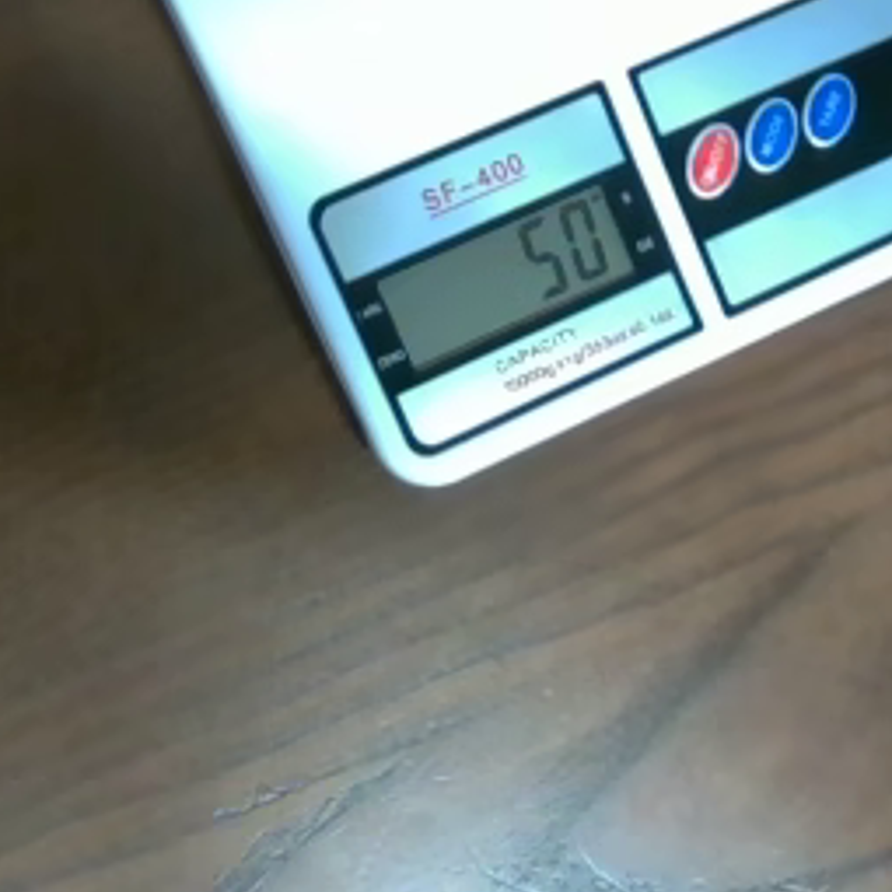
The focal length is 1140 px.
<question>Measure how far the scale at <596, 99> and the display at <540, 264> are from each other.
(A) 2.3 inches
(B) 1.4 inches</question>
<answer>(B)</answer>
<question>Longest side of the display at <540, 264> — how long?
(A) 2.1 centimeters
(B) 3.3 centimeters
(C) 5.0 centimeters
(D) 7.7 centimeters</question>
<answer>(C)</answer>
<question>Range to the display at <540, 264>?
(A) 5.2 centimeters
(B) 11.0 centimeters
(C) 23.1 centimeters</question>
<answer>(C)</answer>
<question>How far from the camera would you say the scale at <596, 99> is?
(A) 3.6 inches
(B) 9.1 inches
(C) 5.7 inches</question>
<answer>(B)</answer>
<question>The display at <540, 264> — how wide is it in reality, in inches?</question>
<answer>0.7 inches</answer>
